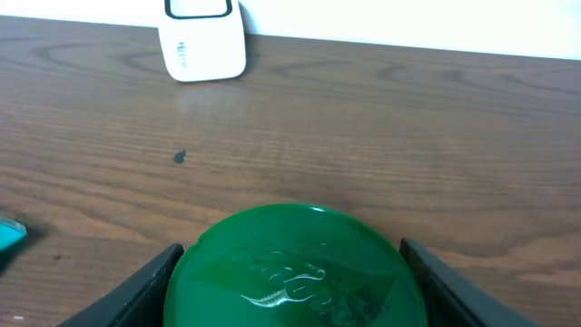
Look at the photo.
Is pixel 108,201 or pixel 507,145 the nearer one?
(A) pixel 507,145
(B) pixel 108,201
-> B
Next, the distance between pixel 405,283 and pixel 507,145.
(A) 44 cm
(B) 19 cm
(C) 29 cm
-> C
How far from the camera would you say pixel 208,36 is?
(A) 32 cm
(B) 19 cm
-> A
